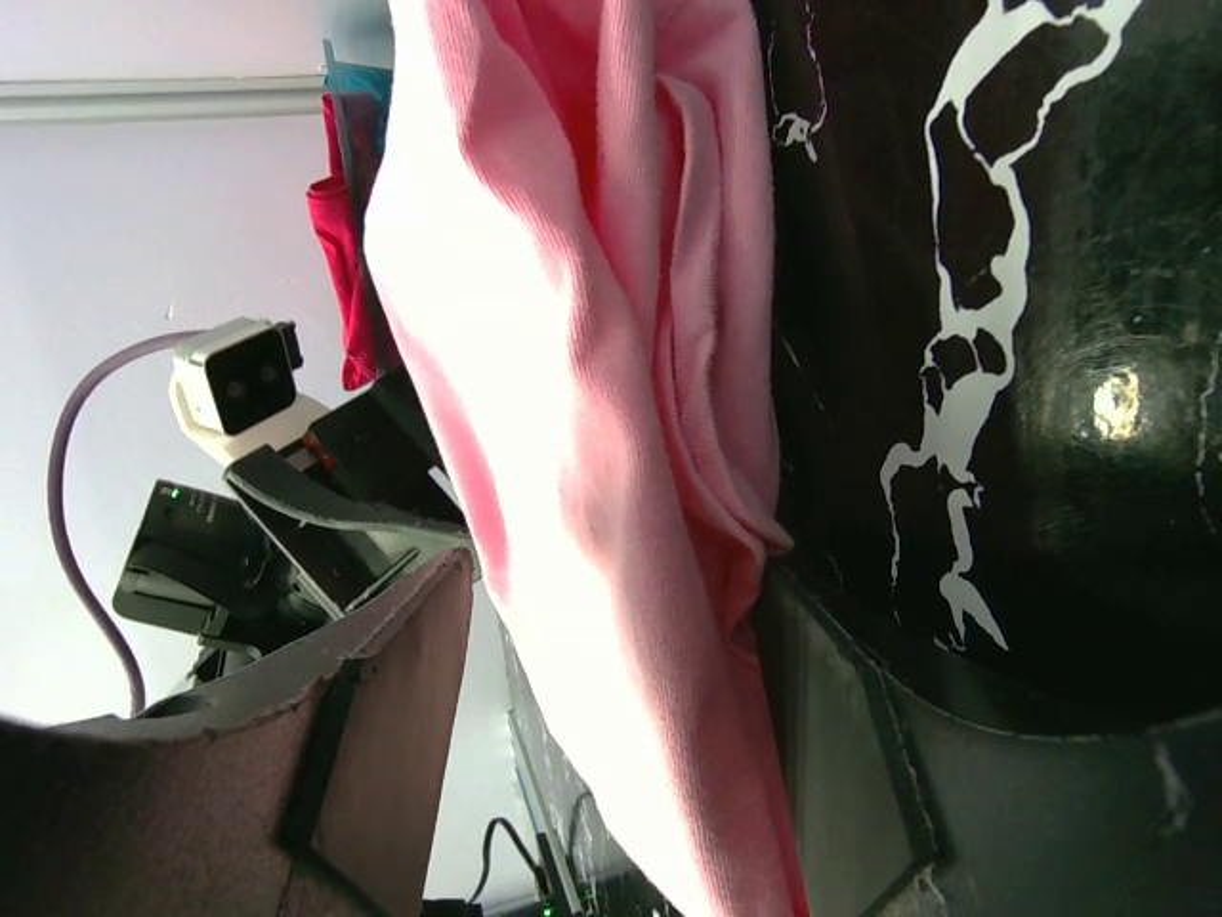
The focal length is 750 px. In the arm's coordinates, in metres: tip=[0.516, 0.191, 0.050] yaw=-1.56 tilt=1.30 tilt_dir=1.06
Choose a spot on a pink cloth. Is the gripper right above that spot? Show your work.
Pink cloth: at (569, 218)
Going straight down, the gripper lands at: (609, 564)
Gap right in the image ≈ 0.008 m (measured parallel to the ground, though from here the point appears left of the landing spot)
Gap up in the image ≈ 0.066 m
Image right, in the arm's axes = (cos(yaw), sin(yaw)) = (cos(-1.56), sin(-1.56)) = (0.011, -1.000)
Image up, in the arm's axes = (-sin(yaw), cos(yaw)) = (1.000, 0.011)
Move = gap right · image right + gap up · image up = 0.008 · (0.011, -1.000) + 0.066 · (1.000, 0.011) = (0.066, -0.007) m
Target = tip + move = (0.516, 0.191) + (0.066, -0.007) = (0.582, 0.184) m
Distance to move = √(0.066² + (-0.007)²) = 0.066 m
Lined up (within 0.02 m)? 0.066 ≥ 0.02, so no
